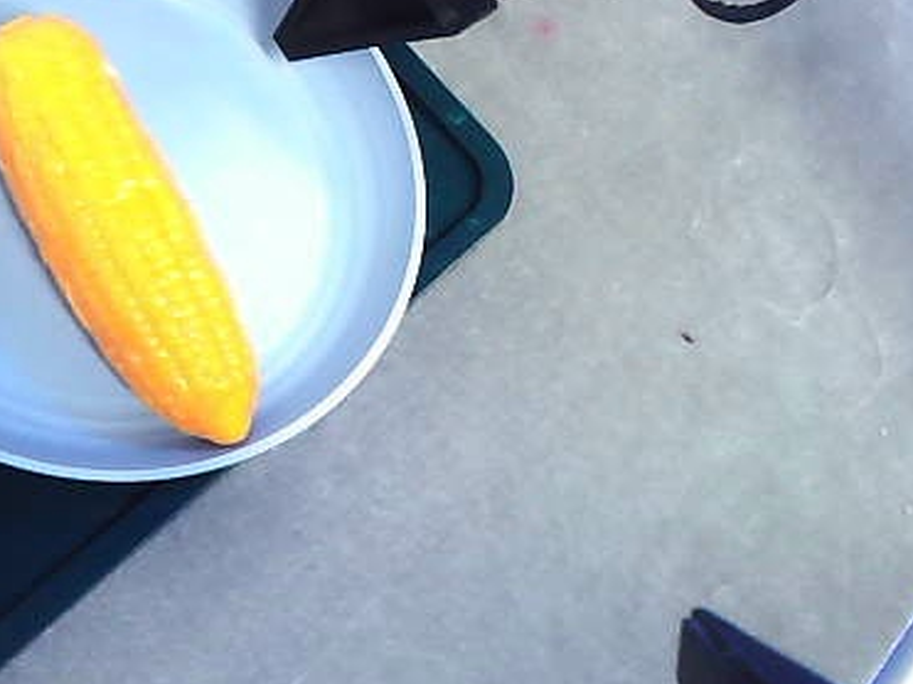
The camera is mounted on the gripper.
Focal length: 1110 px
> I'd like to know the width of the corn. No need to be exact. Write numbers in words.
Five centimetres.
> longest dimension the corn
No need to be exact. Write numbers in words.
Fourteen centimetres.
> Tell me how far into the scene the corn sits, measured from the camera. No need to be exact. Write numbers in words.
Thirty-three centimetres.
